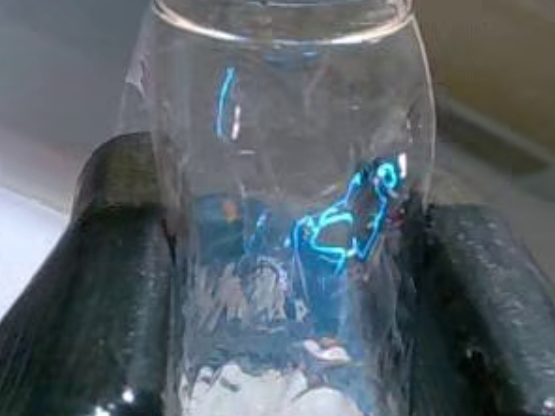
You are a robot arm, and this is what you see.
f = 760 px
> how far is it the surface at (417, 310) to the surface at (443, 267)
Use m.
0.007
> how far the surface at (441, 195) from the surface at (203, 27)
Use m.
0.032
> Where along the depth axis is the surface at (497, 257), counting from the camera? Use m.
0.075
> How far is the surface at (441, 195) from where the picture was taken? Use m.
0.084
